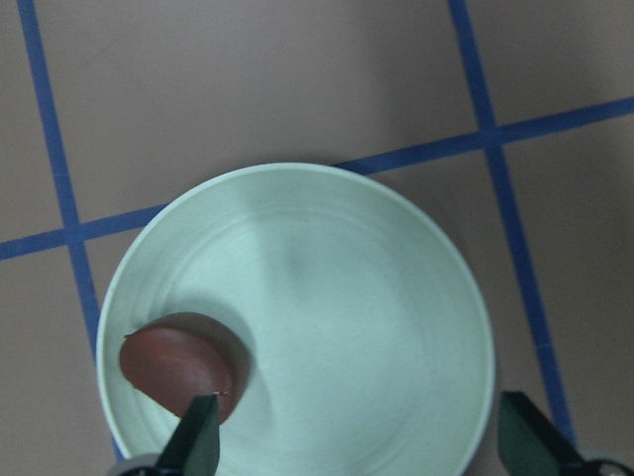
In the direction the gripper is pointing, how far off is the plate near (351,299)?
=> 9.2 centimetres
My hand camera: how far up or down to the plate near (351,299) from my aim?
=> Up by 1.5 centimetres
